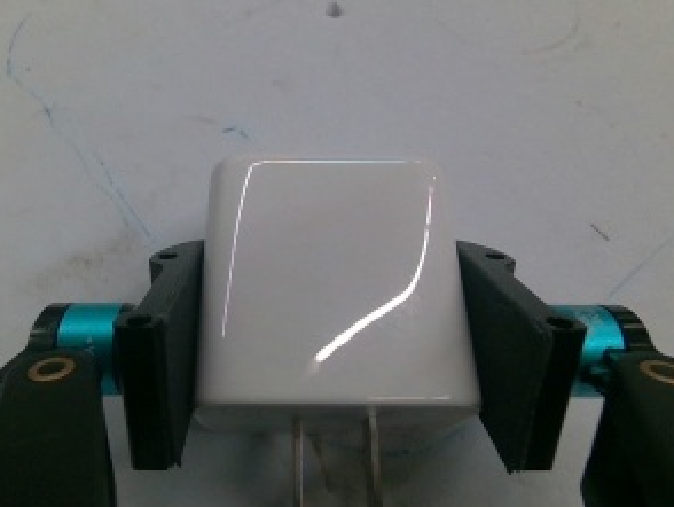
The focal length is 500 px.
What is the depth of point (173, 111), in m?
0.14
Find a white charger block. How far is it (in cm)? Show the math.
Position in the image: (338, 338)
Endpoints: (202, 294), (461, 294)
Apparent span = 461 − 202 = 259 px
True span ≈ 4.3 cm
Distance = focal length × true span / apparent span = 500 × 4.3 / 259 = 8.3 cm
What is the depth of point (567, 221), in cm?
12.1
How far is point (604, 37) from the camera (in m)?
0.16
